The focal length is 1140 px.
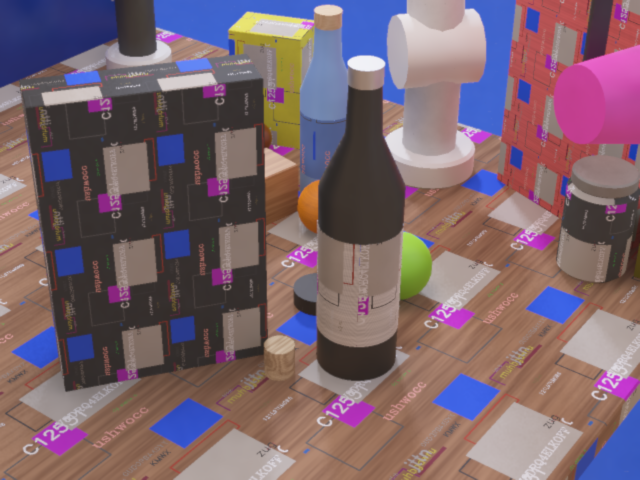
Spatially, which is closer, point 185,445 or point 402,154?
point 185,445

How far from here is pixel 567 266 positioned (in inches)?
46.91

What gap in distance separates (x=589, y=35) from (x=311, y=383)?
399 millimetres

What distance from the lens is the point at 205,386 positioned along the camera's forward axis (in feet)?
3.423

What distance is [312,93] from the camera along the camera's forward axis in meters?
1.240

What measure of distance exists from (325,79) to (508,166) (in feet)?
0.862

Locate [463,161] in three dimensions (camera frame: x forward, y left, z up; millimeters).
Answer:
(1348, -170, 93)

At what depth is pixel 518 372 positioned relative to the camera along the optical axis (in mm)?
1065

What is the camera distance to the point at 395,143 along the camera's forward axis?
137.8cm

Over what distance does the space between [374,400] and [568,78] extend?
34.7 centimetres

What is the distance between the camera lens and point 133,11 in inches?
61.15

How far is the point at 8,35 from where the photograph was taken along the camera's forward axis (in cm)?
156.1

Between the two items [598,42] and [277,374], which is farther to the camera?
[277,374]

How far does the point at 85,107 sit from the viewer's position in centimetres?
89.6

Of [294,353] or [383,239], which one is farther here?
[294,353]

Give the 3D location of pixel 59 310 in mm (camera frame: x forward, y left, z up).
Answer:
(986, 226, -61)

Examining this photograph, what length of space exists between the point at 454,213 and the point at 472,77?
0.517ft
